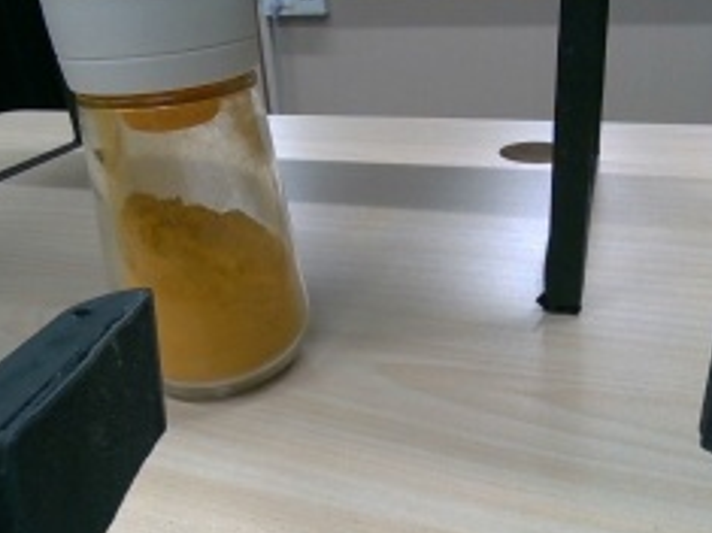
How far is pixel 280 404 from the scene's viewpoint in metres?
0.263

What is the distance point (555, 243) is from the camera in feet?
0.970

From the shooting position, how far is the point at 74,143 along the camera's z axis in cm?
63.4

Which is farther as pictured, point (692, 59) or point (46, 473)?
point (692, 59)

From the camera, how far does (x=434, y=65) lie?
155.6 cm

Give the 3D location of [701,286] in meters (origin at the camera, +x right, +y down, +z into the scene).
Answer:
(0.172, 0.010, 0.323)

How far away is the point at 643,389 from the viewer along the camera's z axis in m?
0.254

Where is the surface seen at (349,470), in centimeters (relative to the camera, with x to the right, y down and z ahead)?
(-0.2, 7.1, 22.7)

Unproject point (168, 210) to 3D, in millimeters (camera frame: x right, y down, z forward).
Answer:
(-67, -20, 236)

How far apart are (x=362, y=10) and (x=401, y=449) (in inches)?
58.60

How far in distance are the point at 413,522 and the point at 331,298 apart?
0.152 metres

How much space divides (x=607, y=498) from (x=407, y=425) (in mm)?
74

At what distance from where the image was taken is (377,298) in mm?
337

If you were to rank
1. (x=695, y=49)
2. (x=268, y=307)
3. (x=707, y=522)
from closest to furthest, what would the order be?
(x=707, y=522)
(x=268, y=307)
(x=695, y=49)

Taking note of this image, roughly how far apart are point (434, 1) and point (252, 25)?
1373mm

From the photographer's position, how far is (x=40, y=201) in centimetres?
50.2

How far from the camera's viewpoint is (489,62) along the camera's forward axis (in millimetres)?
1504

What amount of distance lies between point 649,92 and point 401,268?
1.267m

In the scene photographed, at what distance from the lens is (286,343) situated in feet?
0.903

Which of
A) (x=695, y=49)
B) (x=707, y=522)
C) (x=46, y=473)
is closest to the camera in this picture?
(x=46, y=473)

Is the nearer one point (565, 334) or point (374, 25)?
point (565, 334)

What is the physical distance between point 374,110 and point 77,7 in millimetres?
1506

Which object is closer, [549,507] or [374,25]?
[549,507]
